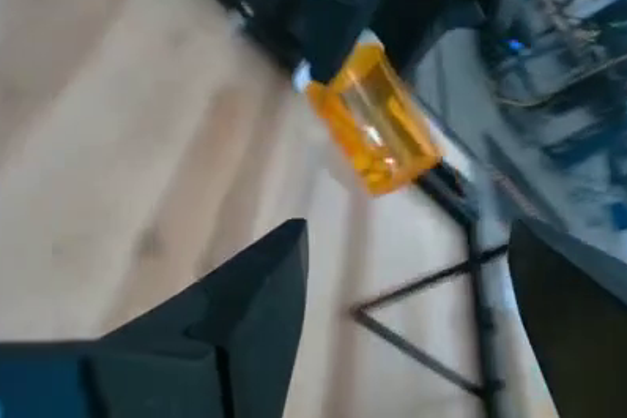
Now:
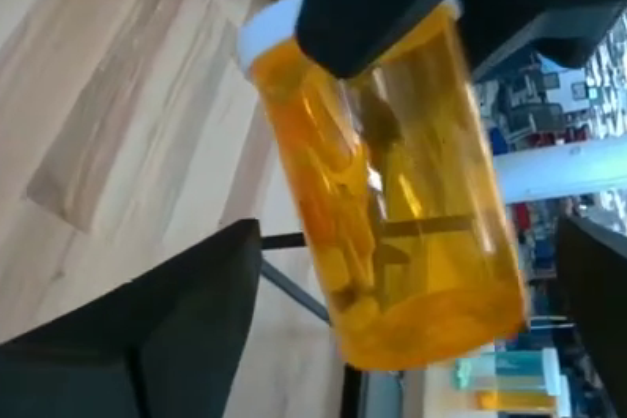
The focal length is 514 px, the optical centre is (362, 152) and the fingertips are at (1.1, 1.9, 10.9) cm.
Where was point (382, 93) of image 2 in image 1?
[364, 97]
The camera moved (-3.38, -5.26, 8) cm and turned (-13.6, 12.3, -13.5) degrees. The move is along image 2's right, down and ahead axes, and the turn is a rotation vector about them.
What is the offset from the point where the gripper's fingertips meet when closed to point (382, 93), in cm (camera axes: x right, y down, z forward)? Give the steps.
Same point in image 1: (364, 97)
Lens distortion: small
Without the rotation = (364, 97) rotated by (13.6, -12.3, 13.5) degrees = (279, -45)
Parallax in y = -45 - 93 = -138 px
Pixels from centre = -45 - 152 = -197 px
Depth = (focal length × move down - pixels from centre × move ahead) / parallax = (514 × (-5.26) - (-197) × 8) / (-138) = (-2703.64 - (-1576)) / (-138) = -1127.64 / (-138) = 8.2 cm
Right of the camera = (x - centre x) × depth / focal length = (382 - 362) × 8.2 / 514 = 0.3 cm
Down from the camera = (y - centre y) × depth / focal length = (93 - 152) × 8.2 / 514 = -0.9 cm
From the fingertips = (right, down, depth) - fingertips = (0.3, -0.9, 8.2) - (1.1, 1.9, 10.9) = (-0.8, -2.8, -2.7) cm
Would the fingertips close on that exact spot? no
